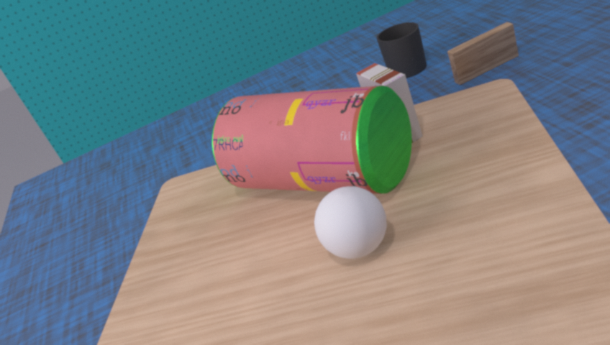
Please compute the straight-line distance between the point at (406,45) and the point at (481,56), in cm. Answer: 6.3
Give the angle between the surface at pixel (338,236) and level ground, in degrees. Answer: 73
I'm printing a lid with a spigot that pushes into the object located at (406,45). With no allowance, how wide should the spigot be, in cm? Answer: 3.3
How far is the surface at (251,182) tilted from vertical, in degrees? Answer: 25
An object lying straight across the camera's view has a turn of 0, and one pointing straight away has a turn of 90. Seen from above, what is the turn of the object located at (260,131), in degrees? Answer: 30
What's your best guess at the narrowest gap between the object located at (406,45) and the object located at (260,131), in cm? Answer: 10.7
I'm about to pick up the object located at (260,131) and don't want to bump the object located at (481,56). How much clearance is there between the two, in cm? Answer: 9.0
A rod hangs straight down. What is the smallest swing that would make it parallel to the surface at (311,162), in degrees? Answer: 11
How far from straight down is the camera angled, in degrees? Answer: 60
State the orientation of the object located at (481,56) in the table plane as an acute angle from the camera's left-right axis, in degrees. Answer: 19
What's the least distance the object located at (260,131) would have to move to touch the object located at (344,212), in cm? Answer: 1.0
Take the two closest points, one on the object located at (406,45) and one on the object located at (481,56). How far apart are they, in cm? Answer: 4.3
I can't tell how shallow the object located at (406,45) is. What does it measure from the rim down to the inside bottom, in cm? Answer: 2.8
